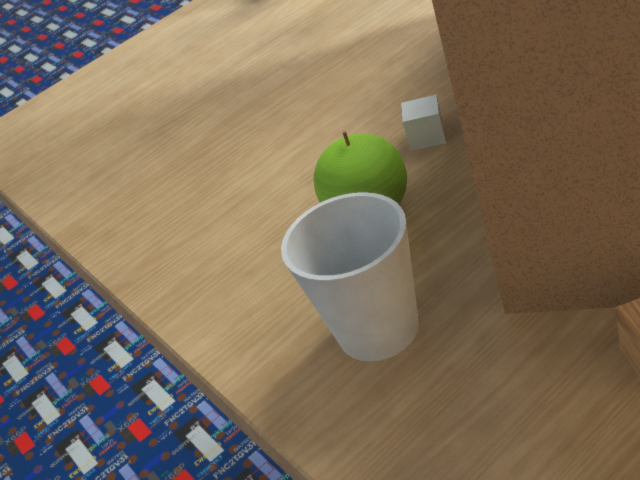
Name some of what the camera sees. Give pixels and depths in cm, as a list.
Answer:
- cup [366, 294]: 43.1 cm

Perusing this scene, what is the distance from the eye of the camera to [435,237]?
0.538 metres

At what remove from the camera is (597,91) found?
1.204 feet

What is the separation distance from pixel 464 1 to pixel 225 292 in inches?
10.89

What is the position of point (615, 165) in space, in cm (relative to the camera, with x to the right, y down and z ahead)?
(13.7, -3.5, 39.1)

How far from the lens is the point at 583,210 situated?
0.412 m

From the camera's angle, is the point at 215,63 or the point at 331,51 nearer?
the point at 331,51

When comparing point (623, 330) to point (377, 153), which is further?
point (377, 153)

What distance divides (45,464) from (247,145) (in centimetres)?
123.6

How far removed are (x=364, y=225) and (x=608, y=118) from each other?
0.152m

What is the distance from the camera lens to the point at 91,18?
3573 millimetres

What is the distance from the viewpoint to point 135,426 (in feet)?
5.577

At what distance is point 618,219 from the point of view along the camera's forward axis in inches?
16.20

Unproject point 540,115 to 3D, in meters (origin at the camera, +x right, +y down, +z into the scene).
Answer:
(0.100, -0.056, 0.381)

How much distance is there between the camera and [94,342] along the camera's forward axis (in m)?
1.940

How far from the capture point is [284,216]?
604 mm

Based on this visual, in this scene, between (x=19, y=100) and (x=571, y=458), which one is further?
(x=19, y=100)

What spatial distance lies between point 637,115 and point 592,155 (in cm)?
2.8
